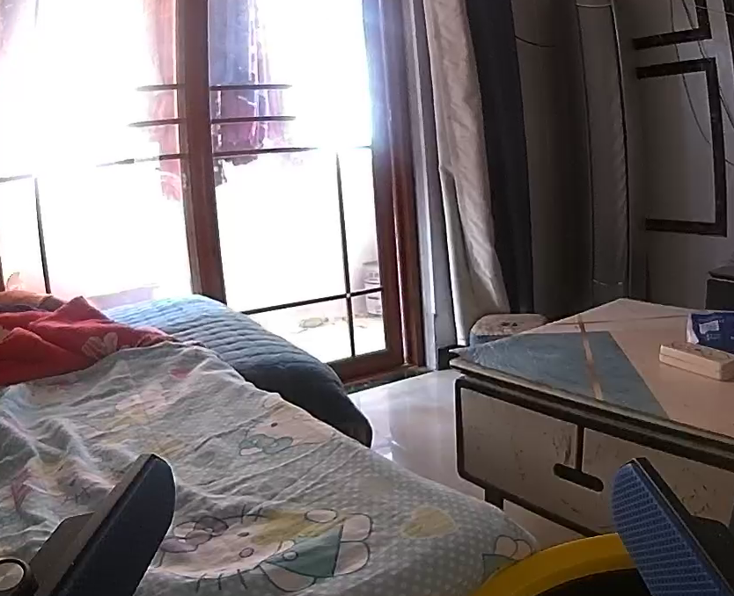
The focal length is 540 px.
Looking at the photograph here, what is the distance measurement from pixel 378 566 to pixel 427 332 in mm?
2065

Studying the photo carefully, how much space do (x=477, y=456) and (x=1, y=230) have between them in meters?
1.647

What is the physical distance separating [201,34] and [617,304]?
167.0 cm

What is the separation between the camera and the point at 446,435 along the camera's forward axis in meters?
1.728

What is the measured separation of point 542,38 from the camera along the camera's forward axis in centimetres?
222.2

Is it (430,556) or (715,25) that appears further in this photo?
(715,25)

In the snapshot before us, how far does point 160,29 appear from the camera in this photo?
1718mm

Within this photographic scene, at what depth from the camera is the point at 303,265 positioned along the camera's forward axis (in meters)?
2.156

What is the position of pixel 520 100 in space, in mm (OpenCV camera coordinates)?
(654, -858, 2159)

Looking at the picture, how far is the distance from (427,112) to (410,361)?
1.071 meters

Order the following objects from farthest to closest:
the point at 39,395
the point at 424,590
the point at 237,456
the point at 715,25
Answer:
the point at 715,25
the point at 39,395
the point at 237,456
the point at 424,590

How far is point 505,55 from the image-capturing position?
2.072 meters

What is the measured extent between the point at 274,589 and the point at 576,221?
7.665 feet

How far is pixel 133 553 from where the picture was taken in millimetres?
85

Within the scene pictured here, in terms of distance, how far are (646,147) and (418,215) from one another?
46.47 inches

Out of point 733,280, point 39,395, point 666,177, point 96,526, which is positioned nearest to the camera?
point 96,526

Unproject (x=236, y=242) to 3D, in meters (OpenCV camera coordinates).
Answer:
(-0.496, -0.213, 2.004)

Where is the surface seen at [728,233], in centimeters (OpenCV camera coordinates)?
(157.7, -29.7, 197.6)

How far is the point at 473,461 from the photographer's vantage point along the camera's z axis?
41.80 inches

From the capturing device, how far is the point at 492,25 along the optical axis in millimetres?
2023

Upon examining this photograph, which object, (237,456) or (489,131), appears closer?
(237,456)

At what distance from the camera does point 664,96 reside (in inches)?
83.63

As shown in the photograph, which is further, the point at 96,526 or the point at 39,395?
the point at 39,395
